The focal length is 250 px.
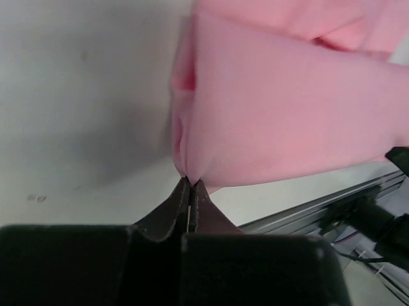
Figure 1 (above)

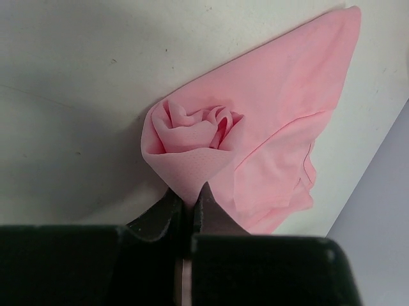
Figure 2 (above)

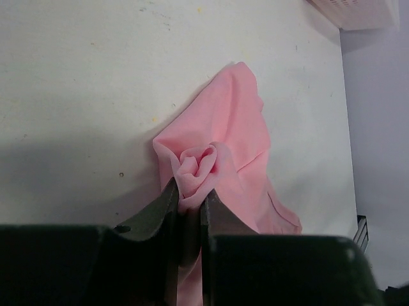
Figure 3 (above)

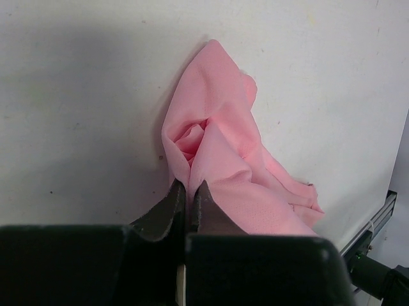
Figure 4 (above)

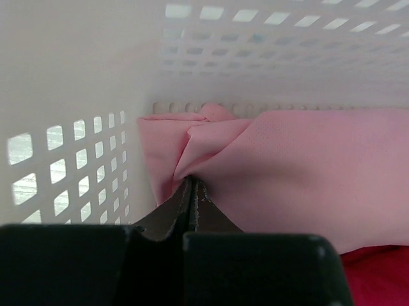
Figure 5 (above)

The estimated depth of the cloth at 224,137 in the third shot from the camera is 211 mm.
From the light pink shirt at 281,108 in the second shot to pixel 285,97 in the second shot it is 10 mm.
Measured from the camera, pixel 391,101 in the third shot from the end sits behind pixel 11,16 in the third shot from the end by 486 mm.
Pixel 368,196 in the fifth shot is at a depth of 153 mm.
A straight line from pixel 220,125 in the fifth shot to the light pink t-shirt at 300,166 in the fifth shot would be 52 mm long.
